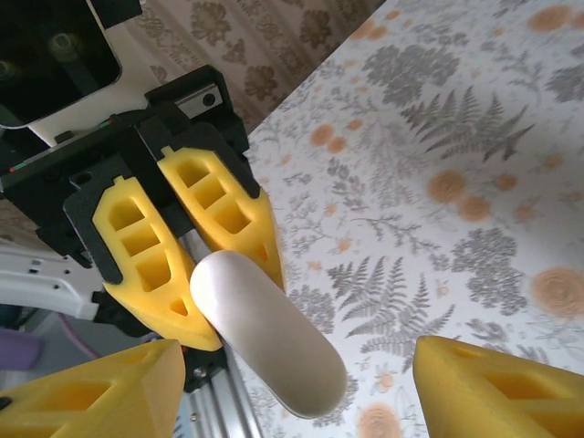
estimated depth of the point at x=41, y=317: 78 centimetres
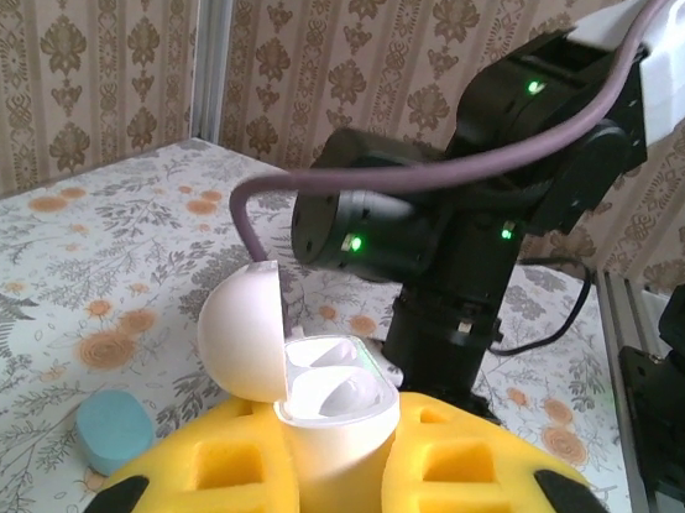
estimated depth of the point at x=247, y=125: 89 centimetres
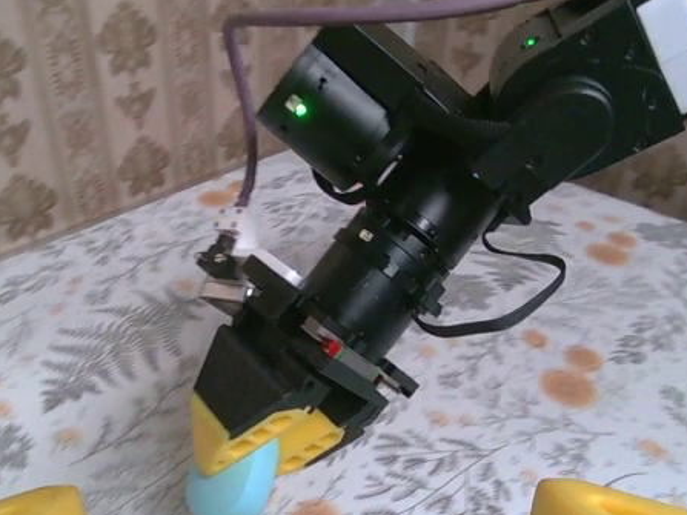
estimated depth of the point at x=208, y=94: 70 centimetres
